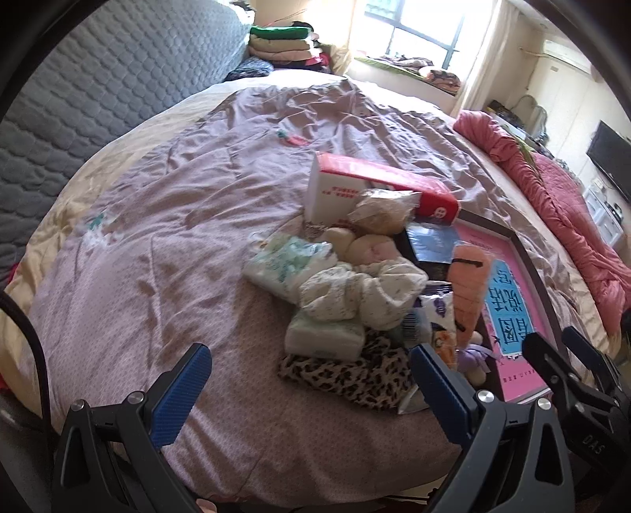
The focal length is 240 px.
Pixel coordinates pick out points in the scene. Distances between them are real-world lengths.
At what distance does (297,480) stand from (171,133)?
594 mm

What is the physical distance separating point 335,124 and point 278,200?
369 millimetres

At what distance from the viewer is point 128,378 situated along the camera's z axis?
5.68 inches

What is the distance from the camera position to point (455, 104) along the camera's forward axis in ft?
6.879

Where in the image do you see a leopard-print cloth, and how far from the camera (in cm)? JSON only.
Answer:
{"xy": [355, 374], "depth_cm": 16.1}

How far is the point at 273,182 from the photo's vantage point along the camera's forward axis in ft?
1.046

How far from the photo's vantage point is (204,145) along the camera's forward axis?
0.357 metres

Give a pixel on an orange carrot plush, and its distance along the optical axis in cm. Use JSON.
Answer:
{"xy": [469, 284], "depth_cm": 18.6}

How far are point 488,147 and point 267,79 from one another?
1.113 m

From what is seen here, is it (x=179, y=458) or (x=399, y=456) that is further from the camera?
(x=399, y=456)

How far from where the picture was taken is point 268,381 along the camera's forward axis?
0.172m

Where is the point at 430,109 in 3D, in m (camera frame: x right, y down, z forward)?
(0.791, -1.126, 1.205)

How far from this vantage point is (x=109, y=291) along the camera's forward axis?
0.576 feet

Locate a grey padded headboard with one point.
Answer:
(98,110)

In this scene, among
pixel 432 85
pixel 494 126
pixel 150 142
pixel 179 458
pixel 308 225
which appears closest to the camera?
pixel 179 458

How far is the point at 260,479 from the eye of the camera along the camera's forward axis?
0.437ft

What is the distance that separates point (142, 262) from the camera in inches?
7.94

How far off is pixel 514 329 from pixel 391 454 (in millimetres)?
244

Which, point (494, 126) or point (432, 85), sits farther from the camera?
point (432, 85)

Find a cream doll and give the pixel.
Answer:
(366, 272)

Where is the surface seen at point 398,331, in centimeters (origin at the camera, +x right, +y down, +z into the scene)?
(6.9, 4.5, 18.4)
